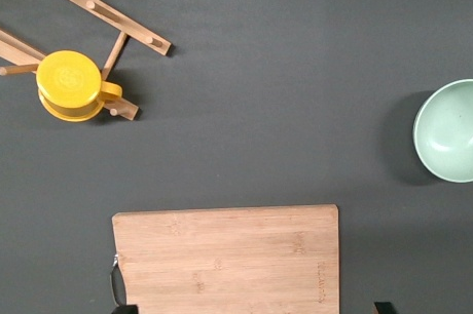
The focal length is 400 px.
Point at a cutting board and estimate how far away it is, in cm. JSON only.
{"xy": [223, 281], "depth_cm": 60.1}
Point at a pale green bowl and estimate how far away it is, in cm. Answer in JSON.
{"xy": [466, 125], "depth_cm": 55.3}
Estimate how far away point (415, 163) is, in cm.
57.7
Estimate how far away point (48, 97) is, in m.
0.442
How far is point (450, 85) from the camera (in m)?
0.501
